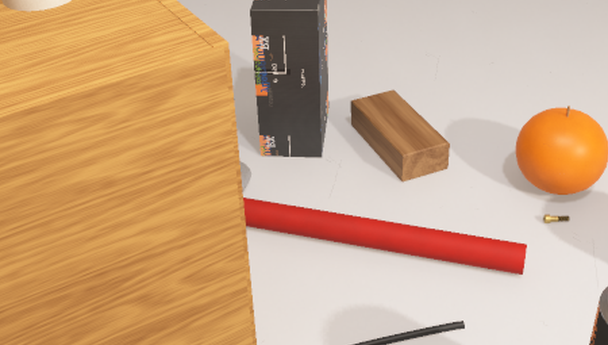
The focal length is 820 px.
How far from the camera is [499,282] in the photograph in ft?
2.217

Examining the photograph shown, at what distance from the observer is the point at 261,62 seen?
764 millimetres

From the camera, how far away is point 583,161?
0.717 m

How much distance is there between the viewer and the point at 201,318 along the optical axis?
54.1 cm

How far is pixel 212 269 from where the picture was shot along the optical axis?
1.720ft

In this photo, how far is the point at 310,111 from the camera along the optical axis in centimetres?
79.1

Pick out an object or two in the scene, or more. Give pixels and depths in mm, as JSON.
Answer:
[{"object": "box", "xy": [291, 61], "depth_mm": 760}, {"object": "hammer", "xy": [383, 234], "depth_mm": 694}]

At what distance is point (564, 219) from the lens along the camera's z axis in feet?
2.390

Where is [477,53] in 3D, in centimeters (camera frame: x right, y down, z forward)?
(20.8, -14.3, 98.6)

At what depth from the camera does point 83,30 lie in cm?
46.8
